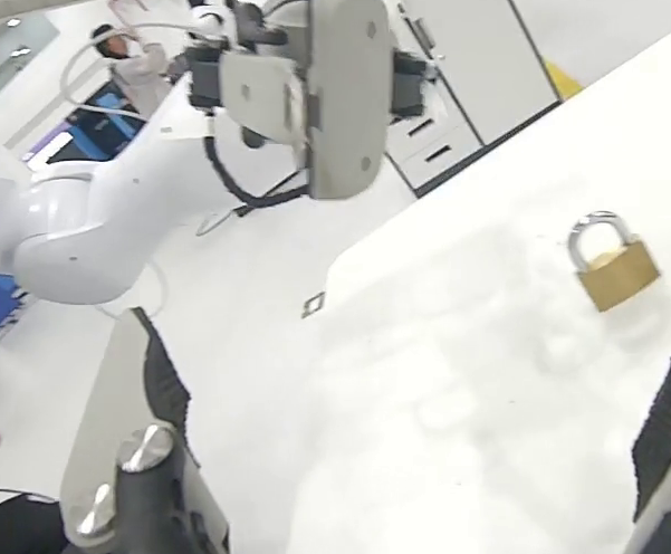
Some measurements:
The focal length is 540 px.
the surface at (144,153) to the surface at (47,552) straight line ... 95.1 centimetres
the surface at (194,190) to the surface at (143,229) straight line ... 6.5 centimetres
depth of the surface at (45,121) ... 625.0 centimetres
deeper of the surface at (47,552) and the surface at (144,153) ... the surface at (47,552)
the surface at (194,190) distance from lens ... 49.6 centimetres
